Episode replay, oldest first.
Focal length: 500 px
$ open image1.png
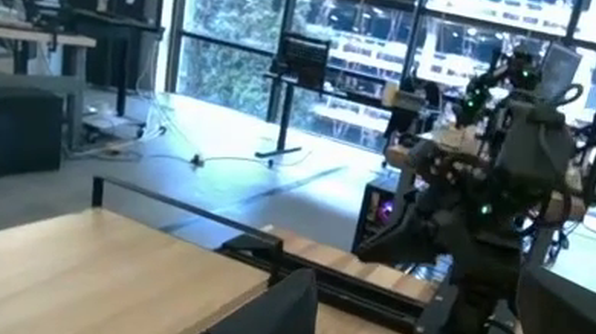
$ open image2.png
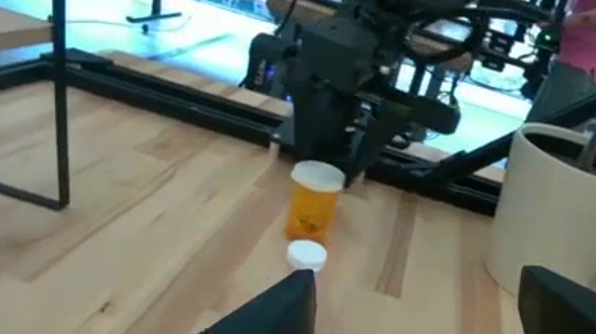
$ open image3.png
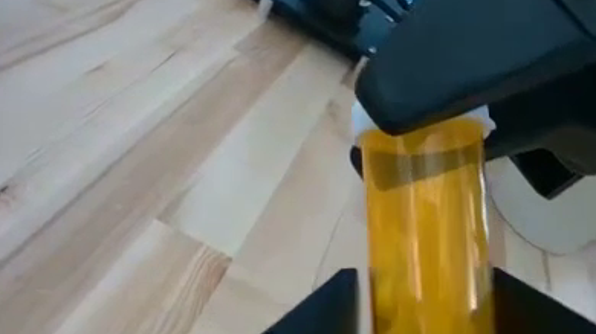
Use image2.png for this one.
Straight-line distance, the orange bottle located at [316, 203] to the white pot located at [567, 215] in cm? I get 21 centimetres.
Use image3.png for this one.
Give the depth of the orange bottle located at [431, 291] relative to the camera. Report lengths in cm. 8 centimetres, roughly.
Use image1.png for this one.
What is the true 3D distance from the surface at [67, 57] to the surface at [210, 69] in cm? I get 149 centimetres.
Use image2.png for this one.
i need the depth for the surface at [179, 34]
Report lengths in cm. The camera is 397 centimetres from the surface at [179, 34].
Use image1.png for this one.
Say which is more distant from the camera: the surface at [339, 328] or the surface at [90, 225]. It would be the surface at [339, 328].
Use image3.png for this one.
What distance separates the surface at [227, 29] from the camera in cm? About 43 centimetres from the camera.
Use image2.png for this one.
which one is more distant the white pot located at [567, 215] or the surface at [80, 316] The white pot located at [567, 215], I'd say.
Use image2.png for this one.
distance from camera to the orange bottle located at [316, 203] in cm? 43 centimetres from the camera.
